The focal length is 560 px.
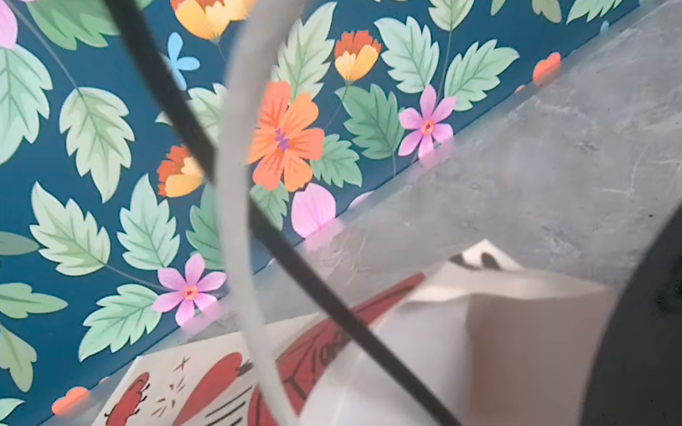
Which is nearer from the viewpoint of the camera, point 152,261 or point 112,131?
point 112,131

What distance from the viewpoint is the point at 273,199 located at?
1.541 feet

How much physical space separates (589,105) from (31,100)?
40.6 centimetres

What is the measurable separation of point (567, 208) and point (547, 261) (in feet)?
0.161

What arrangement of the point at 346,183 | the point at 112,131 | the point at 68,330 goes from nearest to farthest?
the point at 112,131 → the point at 68,330 → the point at 346,183

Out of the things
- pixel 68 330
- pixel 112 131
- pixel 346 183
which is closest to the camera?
pixel 112 131

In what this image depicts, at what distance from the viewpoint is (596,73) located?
0.504 metres

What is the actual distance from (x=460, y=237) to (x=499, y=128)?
117mm

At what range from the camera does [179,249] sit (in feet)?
1.462

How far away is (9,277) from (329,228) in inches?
9.79

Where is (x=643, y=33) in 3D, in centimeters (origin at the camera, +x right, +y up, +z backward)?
(25.6, 13.6, -52.4)

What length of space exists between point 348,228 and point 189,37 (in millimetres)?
173

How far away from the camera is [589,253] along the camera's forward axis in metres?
0.373

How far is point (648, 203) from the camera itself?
1.273 ft

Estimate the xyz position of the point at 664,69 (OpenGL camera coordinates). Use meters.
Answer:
(0.256, 0.101, -0.482)

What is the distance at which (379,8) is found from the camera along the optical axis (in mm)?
455

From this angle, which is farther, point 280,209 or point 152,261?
point 280,209

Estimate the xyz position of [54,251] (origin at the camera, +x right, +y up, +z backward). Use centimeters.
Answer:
(-20.5, -2.8, -39.9)

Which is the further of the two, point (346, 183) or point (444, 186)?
point (346, 183)

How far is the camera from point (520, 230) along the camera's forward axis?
0.406m

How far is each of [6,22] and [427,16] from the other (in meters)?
0.293

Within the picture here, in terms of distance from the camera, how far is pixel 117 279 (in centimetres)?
42.8

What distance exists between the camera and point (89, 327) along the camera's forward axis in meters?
0.430
